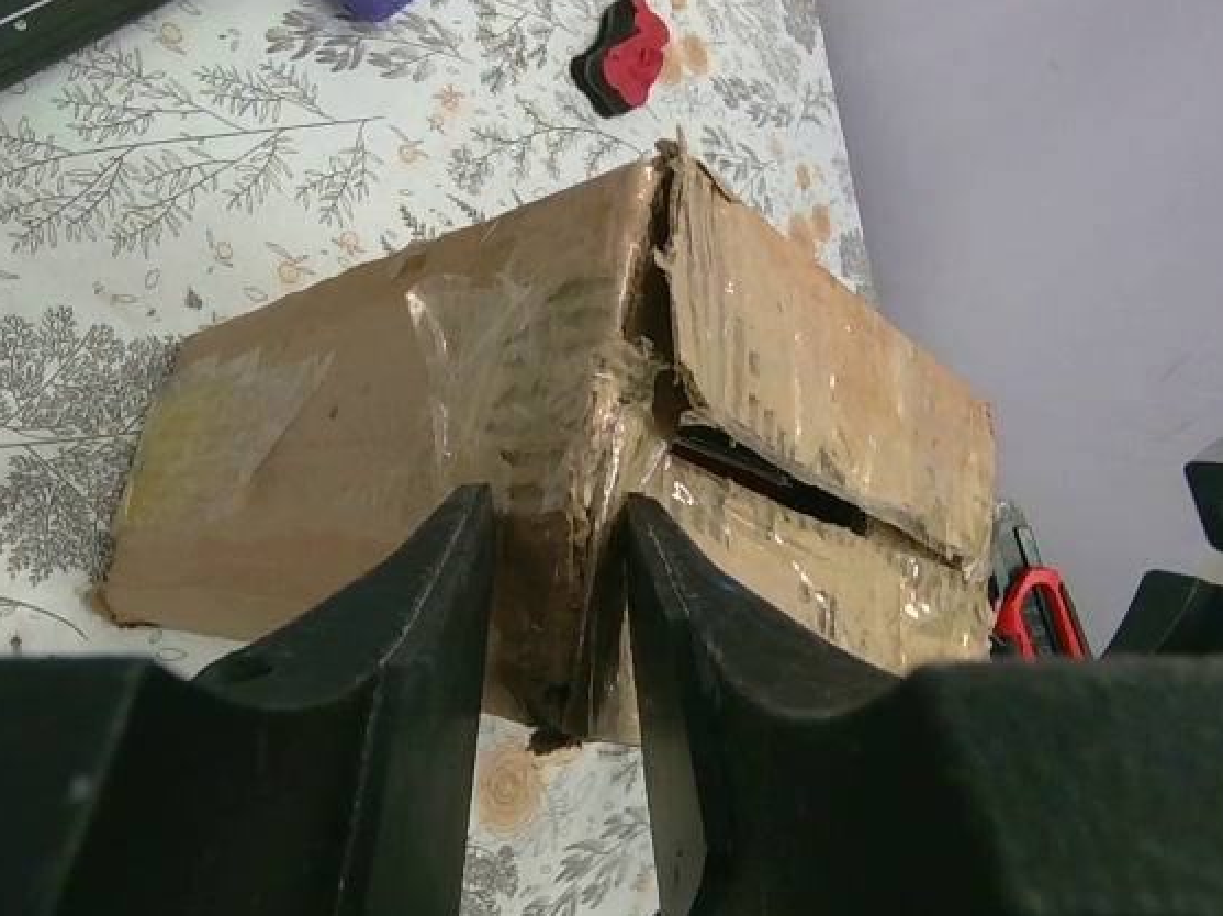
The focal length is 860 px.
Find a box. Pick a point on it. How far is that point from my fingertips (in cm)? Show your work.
Where the fingertips would meet: at (559, 512), depth ≈ 14.9 cm
Box: at (615, 339), depth ≈ 14.2 cm
Forward = object depth − fingertip depth = 14.2 − 14.9 = -0.7 cm
Right of the fingertips ≈ 0.9 cm
Down from the fingertips ≈ -2.9 cm
Total distance = √(forward² + right² + down²) = √((-0.7)² + 0.9² + (-2.9)²) = 3.1 cm
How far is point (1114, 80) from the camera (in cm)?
63.1
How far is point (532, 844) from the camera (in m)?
0.39
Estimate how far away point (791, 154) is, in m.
0.65
